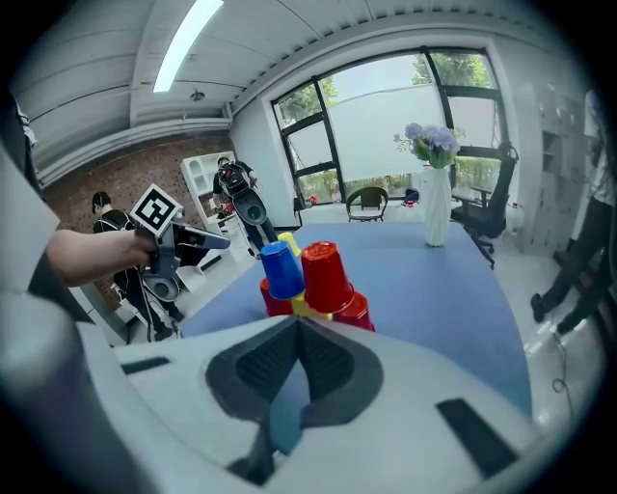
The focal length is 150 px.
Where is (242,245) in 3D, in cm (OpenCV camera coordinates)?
(-99.5, -1.2, 243.0)

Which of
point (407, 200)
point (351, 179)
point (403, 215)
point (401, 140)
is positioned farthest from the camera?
point (351, 179)

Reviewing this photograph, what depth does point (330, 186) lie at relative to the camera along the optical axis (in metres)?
2.483

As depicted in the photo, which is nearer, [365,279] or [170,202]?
[170,202]

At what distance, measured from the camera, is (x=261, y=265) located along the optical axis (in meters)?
0.510

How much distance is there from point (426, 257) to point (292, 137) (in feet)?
9.570

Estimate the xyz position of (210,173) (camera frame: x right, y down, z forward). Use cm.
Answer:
(-157.5, -129.3, 218.4)

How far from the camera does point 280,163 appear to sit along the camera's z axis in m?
2.401

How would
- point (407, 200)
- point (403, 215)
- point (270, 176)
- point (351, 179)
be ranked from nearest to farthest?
point (403, 215)
point (407, 200)
point (351, 179)
point (270, 176)

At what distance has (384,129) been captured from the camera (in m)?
1.566

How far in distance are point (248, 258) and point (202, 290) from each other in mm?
897

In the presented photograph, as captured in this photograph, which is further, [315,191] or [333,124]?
[315,191]

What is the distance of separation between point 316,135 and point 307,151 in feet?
1.125

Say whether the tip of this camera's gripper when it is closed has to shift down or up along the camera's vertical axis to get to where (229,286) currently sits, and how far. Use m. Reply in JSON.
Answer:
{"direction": "down", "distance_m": 0.077}

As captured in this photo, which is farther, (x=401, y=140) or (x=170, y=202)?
(x=401, y=140)

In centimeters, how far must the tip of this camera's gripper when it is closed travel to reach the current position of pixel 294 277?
11.7

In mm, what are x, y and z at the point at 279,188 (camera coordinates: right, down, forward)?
(-400, -1110, 2682)

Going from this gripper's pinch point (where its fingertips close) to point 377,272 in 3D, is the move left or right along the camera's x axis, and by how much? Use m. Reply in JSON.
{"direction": "right", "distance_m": 0.196}

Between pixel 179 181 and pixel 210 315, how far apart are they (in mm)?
2760

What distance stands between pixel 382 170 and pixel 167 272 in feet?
8.335

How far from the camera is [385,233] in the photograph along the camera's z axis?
47.4cm

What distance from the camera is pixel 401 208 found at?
1466mm

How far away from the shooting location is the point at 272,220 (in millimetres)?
3184

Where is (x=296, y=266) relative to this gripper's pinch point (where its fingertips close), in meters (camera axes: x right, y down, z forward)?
(0.001, -0.021, 0.121)

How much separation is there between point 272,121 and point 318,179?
4.601 feet

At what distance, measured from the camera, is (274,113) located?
2137 millimetres

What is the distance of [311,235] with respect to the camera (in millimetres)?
627
